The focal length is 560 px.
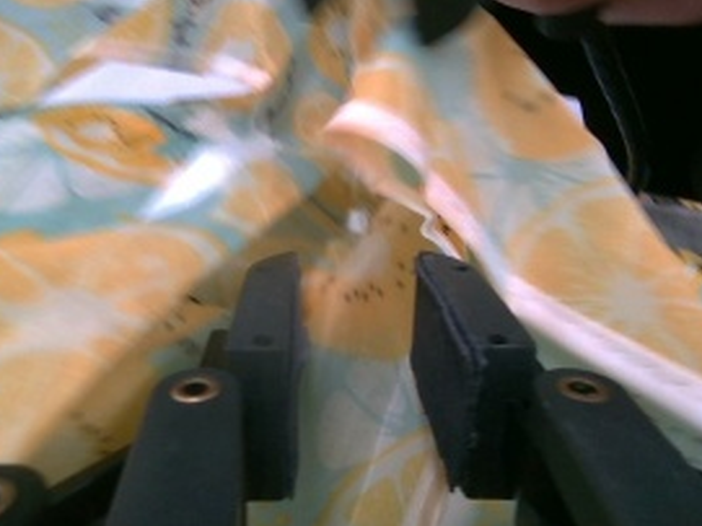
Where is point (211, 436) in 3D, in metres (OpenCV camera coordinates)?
(-0.015, 0.018, 0.059)

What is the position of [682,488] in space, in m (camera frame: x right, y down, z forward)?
(0.031, 0.021, 0.055)

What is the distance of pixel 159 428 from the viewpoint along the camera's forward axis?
59 mm

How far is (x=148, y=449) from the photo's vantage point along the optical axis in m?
0.057

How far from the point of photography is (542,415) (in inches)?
2.69

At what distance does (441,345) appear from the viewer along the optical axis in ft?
0.285

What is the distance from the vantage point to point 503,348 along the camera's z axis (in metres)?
0.074

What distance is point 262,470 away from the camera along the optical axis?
2.90 inches

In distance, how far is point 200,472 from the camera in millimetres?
54

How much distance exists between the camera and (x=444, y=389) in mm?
86

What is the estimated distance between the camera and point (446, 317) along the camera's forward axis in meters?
0.086

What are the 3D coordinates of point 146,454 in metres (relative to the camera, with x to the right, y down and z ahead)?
(-0.021, 0.020, 0.056)
